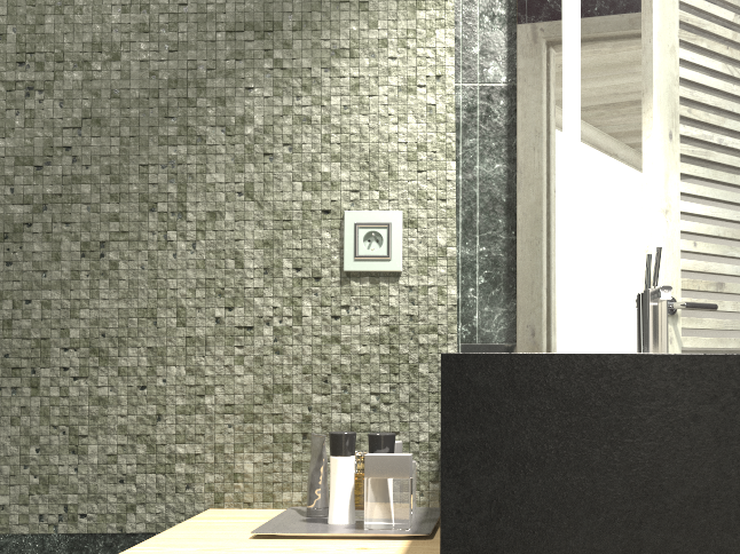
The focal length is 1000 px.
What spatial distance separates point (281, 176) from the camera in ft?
7.15

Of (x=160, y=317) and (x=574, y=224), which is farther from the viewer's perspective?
(x=160, y=317)

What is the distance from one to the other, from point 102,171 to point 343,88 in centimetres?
54

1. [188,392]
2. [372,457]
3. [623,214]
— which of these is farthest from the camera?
[188,392]

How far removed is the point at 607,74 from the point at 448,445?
38.1 inches

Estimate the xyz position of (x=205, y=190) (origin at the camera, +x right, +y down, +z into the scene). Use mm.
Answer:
(-343, -183, 2200)

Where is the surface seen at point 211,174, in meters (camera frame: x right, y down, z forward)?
(-0.33, -0.22, 2.20)

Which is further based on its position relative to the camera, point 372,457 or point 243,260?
point 243,260

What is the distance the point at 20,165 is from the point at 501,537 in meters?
1.38

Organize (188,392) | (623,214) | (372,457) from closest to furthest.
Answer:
(372,457)
(623,214)
(188,392)

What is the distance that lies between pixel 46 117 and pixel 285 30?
0.54 meters

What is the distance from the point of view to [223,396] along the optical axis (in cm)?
216

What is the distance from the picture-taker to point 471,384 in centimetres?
148

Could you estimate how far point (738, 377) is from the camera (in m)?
1.42

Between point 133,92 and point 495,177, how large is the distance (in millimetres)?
796

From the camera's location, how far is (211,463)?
2147 millimetres

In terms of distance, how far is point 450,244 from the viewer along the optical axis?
6.94 ft

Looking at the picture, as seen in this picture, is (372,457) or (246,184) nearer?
(372,457)

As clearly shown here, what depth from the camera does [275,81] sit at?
2198 mm

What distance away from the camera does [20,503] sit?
7.21 feet

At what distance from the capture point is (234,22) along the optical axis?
7.29 ft

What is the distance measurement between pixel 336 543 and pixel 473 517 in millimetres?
343

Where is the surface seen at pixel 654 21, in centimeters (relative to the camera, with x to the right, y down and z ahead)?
(60, -54, 205)
